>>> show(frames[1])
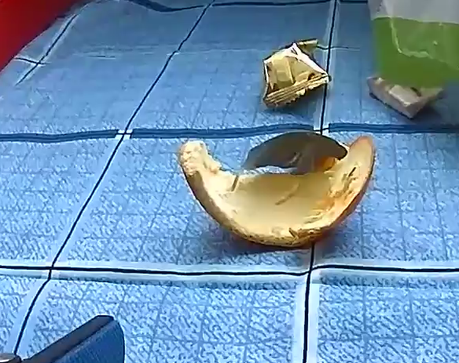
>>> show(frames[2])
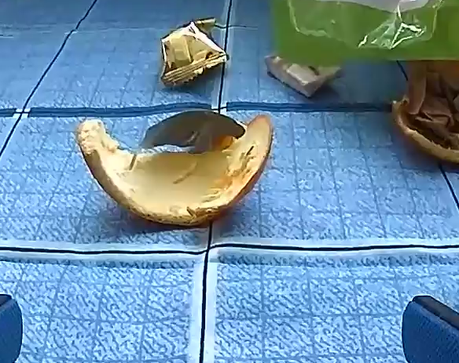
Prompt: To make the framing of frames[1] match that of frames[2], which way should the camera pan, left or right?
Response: Right.

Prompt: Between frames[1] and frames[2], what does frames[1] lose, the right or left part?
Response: Right.

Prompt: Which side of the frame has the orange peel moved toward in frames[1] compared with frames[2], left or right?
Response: Right.

